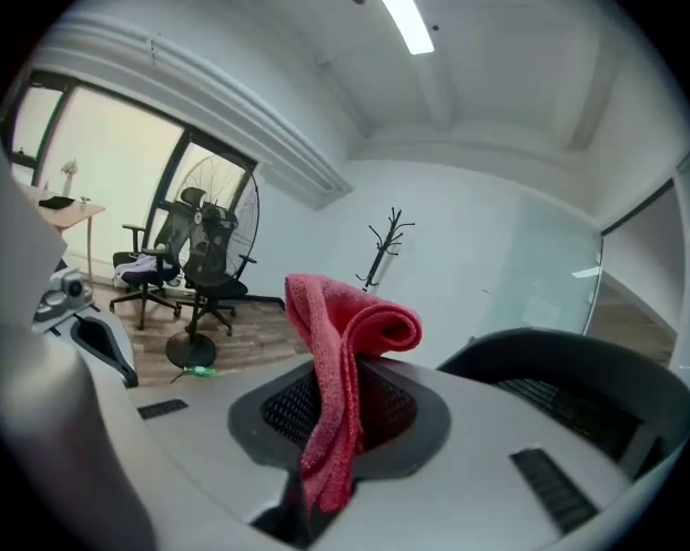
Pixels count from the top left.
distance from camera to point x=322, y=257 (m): 2.23
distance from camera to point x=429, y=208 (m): 1.50
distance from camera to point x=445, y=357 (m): 1.21
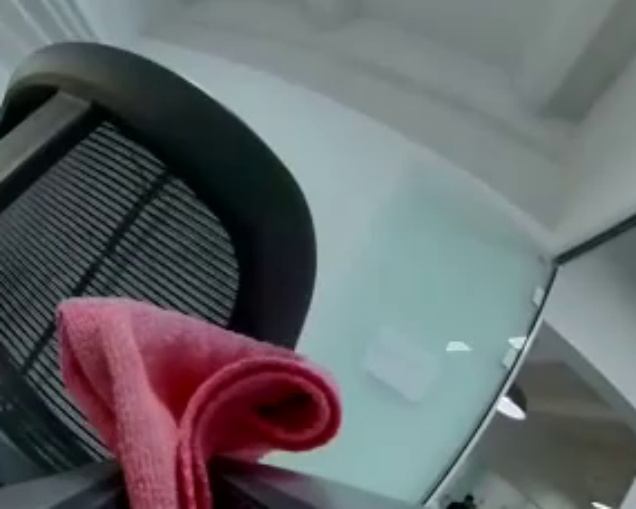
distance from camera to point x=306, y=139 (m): 1.90
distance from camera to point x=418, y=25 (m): 2.29
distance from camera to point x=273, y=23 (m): 2.35
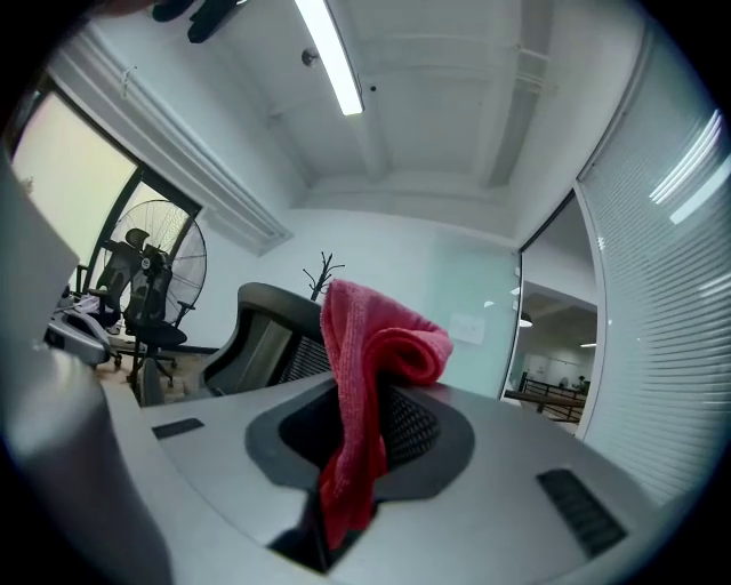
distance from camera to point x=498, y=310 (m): 1.32
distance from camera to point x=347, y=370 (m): 0.08
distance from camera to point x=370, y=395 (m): 0.08
